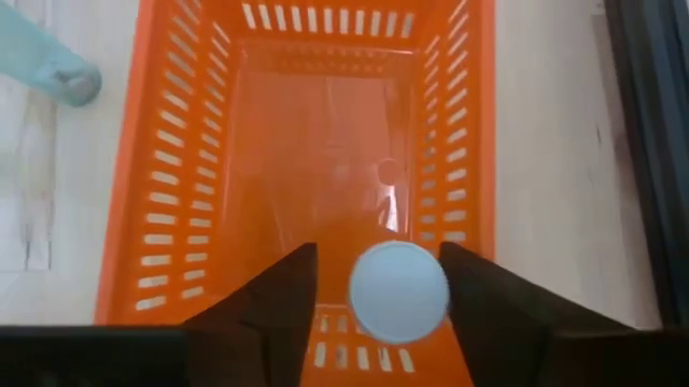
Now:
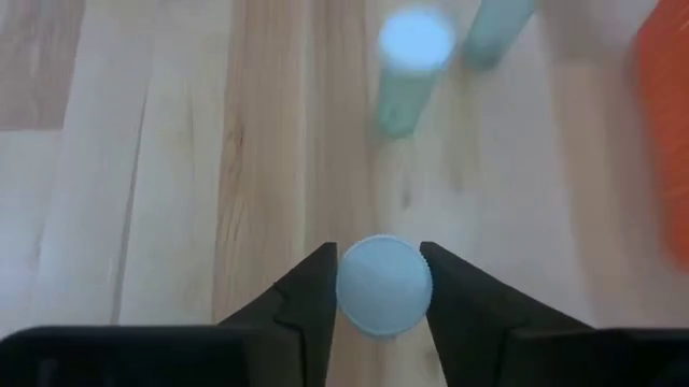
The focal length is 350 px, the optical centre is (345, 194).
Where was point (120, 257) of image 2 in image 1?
out of view
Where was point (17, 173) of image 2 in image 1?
out of view
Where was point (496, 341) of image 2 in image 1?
on the gripper
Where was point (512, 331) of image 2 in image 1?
on the gripper
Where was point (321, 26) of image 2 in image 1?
out of view
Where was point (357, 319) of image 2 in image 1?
moved
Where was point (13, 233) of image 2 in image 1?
out of view
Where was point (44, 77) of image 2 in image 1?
out of view
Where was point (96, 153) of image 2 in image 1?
out of view
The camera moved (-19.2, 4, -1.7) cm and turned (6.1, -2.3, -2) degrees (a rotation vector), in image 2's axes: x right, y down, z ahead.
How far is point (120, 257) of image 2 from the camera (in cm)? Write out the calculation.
Same point in image 1: out of view, so can't triangulate
Depth by eye ≈ 17.1 cm
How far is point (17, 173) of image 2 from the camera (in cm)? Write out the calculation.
Same point in image 1: out of view, so can't triangulate
Depth by eye ≈ 18.1 cm
